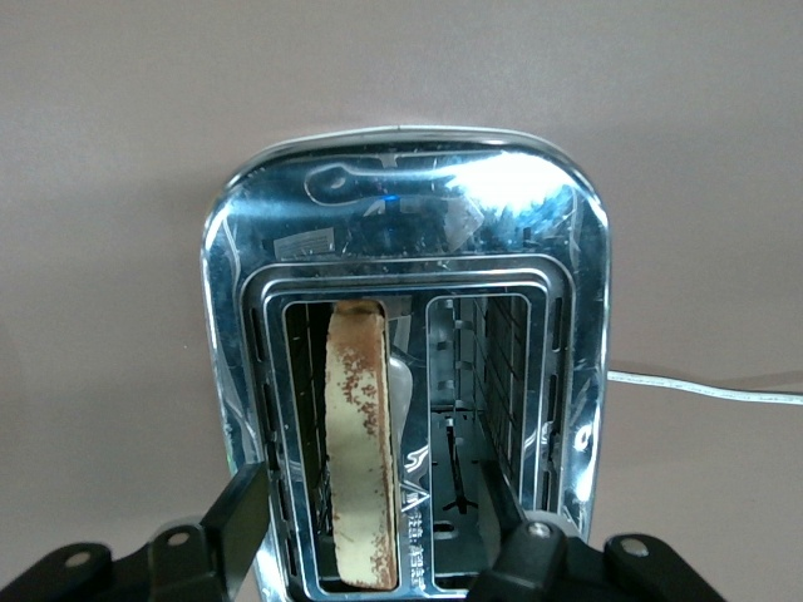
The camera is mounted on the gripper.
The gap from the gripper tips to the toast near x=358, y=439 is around 0.8 in.
